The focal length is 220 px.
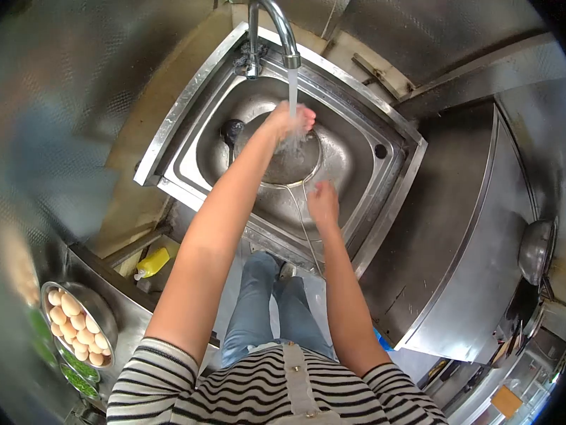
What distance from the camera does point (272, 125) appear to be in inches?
12.92

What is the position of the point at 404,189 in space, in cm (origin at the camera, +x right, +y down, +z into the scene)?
(28.8, -5.4, 45.4)

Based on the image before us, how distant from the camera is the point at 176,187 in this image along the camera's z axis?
0.463 meters

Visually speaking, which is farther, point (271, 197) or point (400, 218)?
point (271, 197)

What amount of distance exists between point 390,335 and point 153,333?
422 mm

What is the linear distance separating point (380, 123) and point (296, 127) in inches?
11.20

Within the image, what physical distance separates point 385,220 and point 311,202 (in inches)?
7.16

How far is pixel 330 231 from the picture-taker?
40.2 cm

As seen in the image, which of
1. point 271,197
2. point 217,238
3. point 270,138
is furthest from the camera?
point 271,197

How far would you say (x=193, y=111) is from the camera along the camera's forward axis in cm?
41.8

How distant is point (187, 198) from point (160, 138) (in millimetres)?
154

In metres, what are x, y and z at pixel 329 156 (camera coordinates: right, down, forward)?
(0.149, -0.178, 0.664)

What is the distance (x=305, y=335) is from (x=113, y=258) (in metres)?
0.661

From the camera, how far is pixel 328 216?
416 millimetres

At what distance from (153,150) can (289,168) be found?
0.314 m

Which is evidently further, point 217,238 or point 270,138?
point 270,138

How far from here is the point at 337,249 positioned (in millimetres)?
388

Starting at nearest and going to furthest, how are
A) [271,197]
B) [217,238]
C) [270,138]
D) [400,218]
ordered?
[217,238] < [270,138] < [400,218] < [271,197]

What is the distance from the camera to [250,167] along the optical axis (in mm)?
302

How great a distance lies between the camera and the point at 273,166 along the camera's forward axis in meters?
0.516

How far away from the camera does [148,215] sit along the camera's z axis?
87.6 cm

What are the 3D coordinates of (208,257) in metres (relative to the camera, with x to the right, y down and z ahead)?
(-0.093, 0.056, 0.255)
